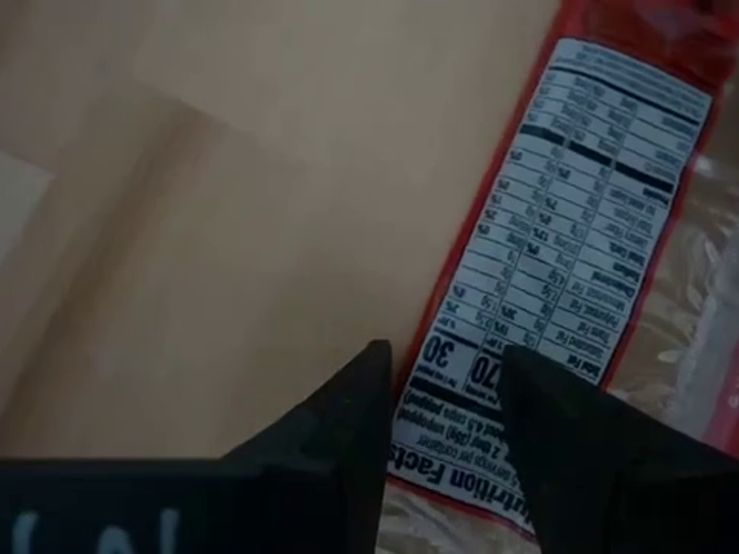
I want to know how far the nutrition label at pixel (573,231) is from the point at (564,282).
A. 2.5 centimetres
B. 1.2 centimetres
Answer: B
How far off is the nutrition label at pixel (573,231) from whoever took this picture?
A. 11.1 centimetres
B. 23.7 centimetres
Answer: A
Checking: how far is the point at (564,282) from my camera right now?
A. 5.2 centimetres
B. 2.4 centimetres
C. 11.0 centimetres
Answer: C
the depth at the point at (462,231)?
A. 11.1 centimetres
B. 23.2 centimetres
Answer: A
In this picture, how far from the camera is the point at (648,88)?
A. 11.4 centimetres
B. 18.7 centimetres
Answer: A
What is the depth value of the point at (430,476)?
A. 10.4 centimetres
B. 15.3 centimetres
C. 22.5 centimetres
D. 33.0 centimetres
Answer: A
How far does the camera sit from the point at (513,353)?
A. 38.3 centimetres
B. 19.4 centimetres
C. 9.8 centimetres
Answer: C
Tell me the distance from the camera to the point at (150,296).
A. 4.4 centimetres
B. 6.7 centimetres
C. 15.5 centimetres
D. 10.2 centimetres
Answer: D
